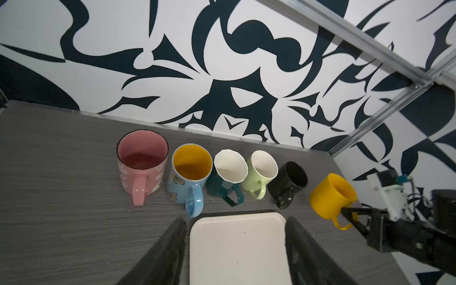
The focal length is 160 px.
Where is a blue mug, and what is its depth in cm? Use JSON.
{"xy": [190, 159], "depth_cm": 37.9}
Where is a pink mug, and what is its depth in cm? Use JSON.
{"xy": [143, 147], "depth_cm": 33.9}
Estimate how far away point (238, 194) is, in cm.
34.3
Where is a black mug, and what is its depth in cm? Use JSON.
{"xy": [290, 181], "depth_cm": 43.9}
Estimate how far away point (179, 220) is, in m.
0.09
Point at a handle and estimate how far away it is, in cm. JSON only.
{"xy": [138, 191], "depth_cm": 26.4}
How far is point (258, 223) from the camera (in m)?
0.42
